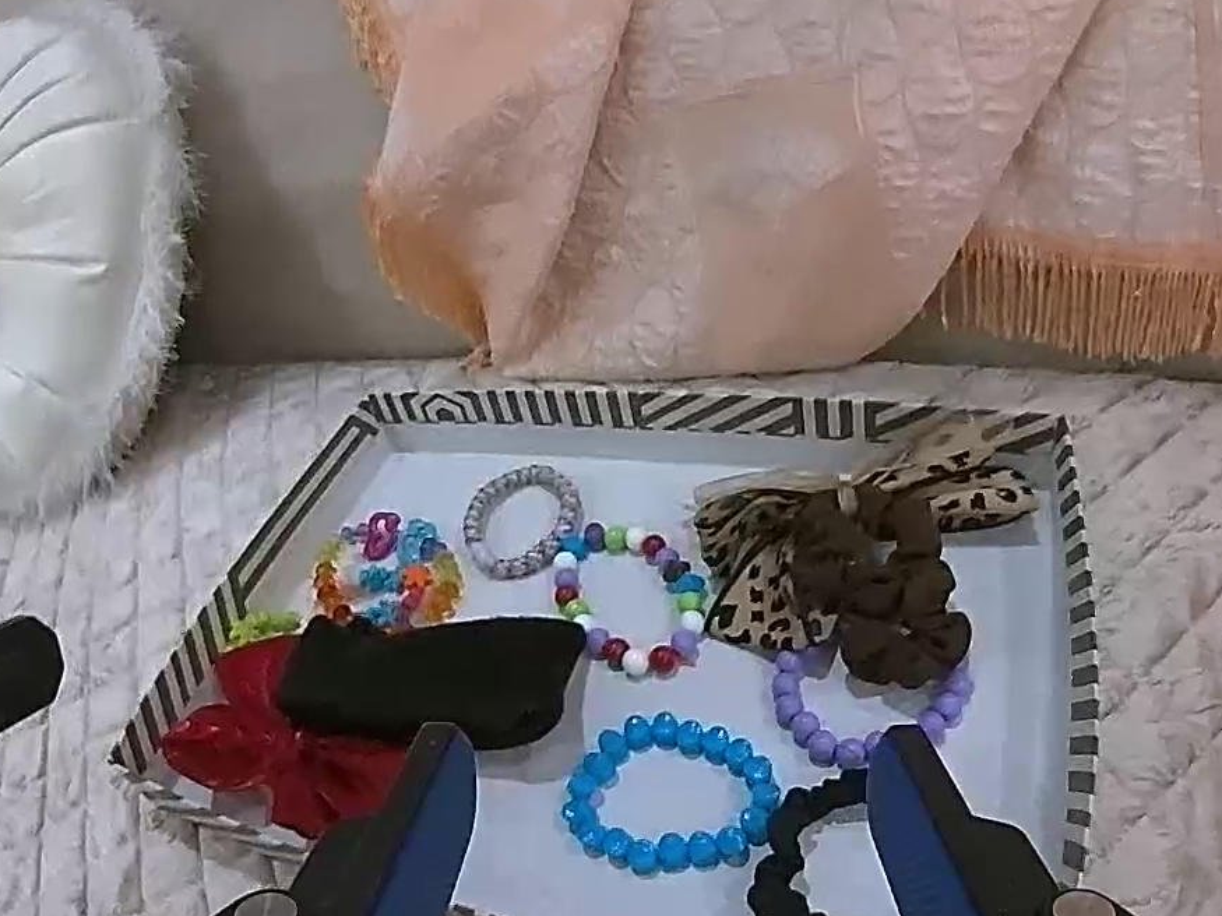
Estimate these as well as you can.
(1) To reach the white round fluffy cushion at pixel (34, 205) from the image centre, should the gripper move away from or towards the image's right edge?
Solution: away from
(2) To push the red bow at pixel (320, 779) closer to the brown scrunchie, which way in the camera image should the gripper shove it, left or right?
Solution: right
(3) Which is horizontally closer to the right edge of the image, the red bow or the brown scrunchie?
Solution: the brown scrunchie
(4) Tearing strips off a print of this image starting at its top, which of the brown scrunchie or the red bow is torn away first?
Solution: the brown scrunchie
